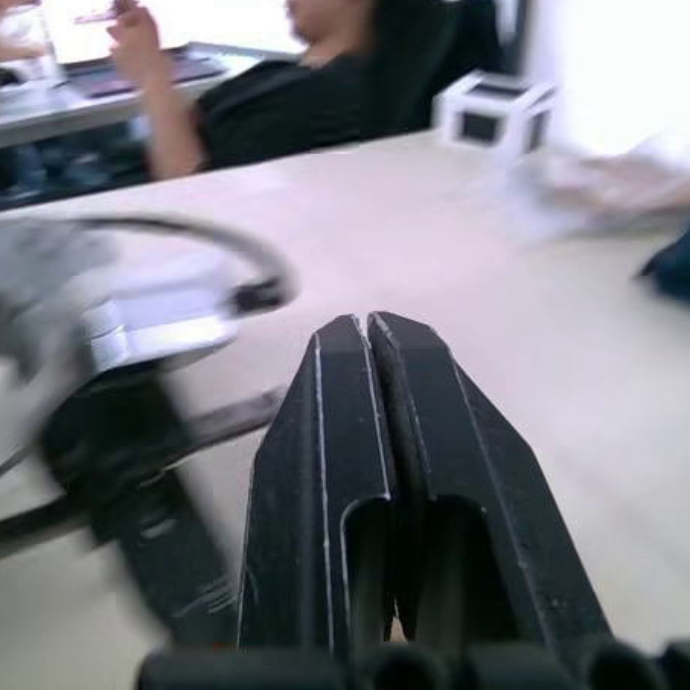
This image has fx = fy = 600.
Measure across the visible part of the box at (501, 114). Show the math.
Real size: about 14.7 cm
Opposite edges: (436, 102), (548, 124)
Size in the image = sqrt((548 - 436)^2 + (124 - 102)^2) = 114 px
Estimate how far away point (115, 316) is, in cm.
20.0
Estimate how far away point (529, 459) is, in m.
0.066
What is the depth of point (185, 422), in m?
0.212
